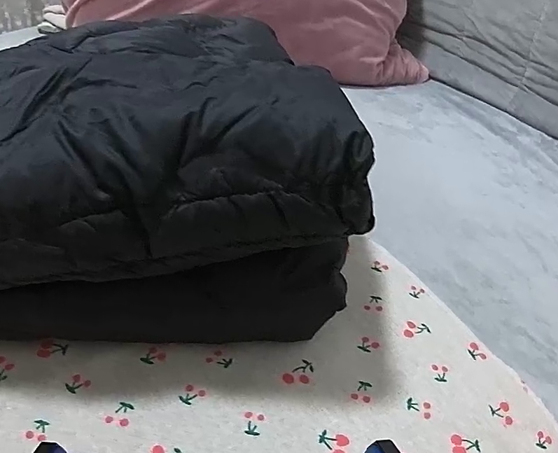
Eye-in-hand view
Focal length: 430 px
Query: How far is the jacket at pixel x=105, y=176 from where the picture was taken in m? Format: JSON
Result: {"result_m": 0.139}
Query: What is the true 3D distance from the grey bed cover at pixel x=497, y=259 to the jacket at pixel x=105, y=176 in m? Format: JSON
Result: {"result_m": 0.288}
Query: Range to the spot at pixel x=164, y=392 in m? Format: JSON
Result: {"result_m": 0.178}
